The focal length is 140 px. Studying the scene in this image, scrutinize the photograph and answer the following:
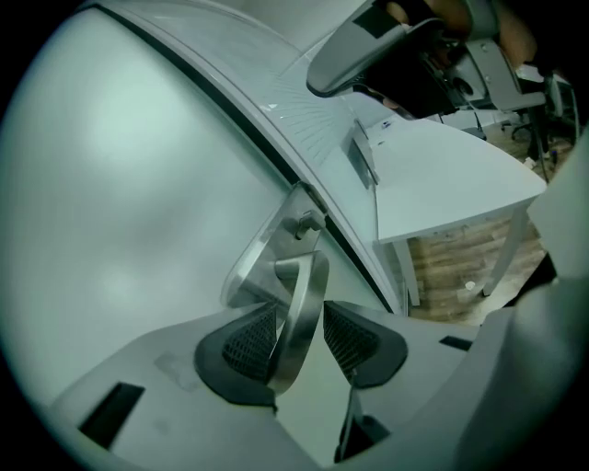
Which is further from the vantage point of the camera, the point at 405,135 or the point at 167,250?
the point at 405,135

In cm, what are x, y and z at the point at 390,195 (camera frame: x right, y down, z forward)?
(41.1, -17.3, 53.2)

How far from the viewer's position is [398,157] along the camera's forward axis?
672mm

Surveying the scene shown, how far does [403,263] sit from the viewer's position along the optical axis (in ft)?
1.598

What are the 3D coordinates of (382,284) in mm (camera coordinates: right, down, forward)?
(247, 145, 354)

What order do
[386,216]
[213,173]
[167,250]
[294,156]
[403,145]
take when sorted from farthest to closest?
[403,145]
[386,216]
[294,156]
[213,173]
[167,250]

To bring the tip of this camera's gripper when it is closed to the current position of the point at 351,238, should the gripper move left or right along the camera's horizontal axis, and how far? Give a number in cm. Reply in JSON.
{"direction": "right", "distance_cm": 9.2}

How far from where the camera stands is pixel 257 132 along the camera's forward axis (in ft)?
0.529

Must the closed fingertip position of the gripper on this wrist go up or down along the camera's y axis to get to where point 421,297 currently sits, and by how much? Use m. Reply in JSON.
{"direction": "down", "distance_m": 0.387}

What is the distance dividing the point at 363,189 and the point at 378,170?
344mm

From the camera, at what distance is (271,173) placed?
0.634 ft

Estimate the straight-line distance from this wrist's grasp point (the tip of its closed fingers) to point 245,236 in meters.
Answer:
0.092

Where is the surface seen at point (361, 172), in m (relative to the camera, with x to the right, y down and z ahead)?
(0.308, -0.300, 0.602)

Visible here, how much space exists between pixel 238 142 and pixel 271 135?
4.6 cm

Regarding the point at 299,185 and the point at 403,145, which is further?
the point at 403,145

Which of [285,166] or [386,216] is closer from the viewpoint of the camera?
[285,166]

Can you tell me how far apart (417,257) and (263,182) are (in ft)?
4.276

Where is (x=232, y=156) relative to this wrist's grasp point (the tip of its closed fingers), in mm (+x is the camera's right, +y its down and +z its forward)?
(-90, -153, 45)

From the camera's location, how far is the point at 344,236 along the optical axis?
25.1cm

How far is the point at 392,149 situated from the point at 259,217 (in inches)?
44.43

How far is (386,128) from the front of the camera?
3.914ft

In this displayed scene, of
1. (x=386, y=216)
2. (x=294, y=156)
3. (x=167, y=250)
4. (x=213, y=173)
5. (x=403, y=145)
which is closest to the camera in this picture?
(x=167, y=250)

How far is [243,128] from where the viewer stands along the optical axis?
160 mm

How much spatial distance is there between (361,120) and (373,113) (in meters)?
0.227

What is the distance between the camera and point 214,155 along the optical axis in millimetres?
138

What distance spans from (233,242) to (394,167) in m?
0.879

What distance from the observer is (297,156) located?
191 millimetres
